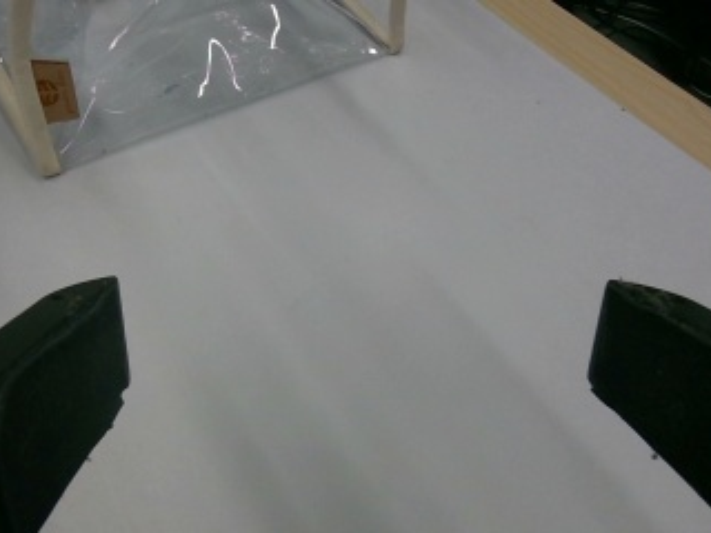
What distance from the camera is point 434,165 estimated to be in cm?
29.2

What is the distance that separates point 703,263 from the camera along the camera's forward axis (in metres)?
0.279

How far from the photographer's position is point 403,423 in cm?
20.9

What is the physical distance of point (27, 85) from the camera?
22.3cm

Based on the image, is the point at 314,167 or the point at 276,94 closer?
the point at 314,167

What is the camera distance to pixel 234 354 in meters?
0.214

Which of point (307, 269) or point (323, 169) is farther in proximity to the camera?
point (323, 169)

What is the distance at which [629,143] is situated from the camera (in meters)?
0.324

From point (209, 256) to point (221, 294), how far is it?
0.074 feet

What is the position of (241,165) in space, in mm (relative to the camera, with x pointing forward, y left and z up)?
(272, 66, 58)

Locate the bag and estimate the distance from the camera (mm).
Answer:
(183, 67), 310 mm

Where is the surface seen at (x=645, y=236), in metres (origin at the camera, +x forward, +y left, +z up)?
(0.284, -0.162, 0.017)

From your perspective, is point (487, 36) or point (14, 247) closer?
point (14, 247)

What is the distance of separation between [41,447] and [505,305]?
0.724 ft

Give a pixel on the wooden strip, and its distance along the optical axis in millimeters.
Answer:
(649, 101), 382 millimeters

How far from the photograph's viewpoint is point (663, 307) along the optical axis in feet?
0.261

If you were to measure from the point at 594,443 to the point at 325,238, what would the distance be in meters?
0.154

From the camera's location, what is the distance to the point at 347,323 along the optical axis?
0.755 feet

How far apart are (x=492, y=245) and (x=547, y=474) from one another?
0.114 meters
